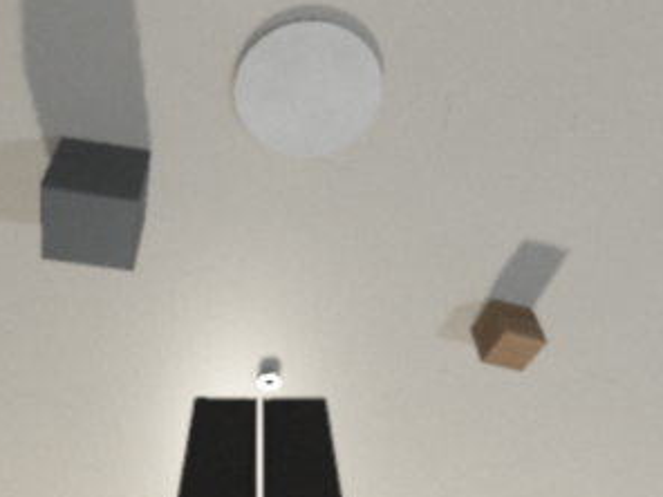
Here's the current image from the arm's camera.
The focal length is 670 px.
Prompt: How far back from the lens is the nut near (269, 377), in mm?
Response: About 546 mm.

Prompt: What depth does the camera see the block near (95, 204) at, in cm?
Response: Approximately 36.8 cm.

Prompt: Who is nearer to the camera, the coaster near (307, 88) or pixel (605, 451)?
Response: It looks like the coaster near (307, 88) is nearer.

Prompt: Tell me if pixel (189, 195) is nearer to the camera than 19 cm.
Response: no

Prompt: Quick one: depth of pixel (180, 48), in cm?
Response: It's 37.3 cm away.

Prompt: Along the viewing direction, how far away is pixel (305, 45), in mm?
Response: Somewhere near 376 mm.

